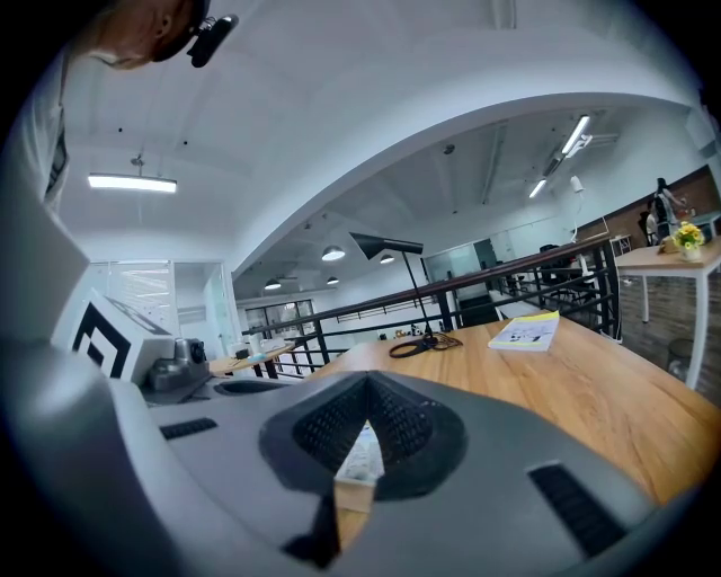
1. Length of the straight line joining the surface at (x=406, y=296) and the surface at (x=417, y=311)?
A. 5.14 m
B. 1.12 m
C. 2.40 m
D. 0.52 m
A
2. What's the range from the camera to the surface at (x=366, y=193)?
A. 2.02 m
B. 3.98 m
B
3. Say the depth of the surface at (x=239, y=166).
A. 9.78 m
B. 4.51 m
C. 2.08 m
C
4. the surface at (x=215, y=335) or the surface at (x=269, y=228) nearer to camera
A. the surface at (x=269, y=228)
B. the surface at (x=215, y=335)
A
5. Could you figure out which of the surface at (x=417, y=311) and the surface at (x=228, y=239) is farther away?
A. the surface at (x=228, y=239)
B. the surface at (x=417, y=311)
B
